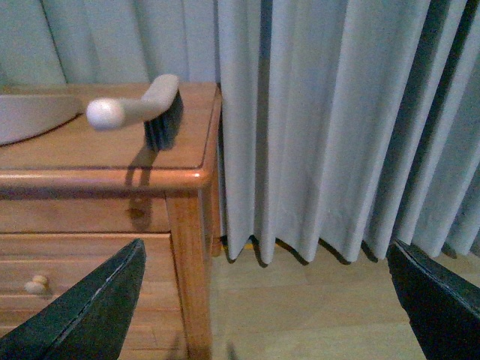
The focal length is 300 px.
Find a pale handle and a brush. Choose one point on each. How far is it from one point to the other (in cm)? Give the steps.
Pale handle: pixel (37, 286), depth ≈ 40.7 cm
Brush: pixel (159, 109), depth ≈ 32.2 cm
Gap across the image ≈ 29.4 cm
Depth gap = 40.7 - 32.2 = 8.5 cm
Distance = sqrt(gap across the image^2 + depth gap^2) = sqrt(29.4^2 + 8.5^2) = 30.6 cm
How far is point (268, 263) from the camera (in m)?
0.89
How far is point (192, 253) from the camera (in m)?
0.39
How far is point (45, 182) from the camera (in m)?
0.32
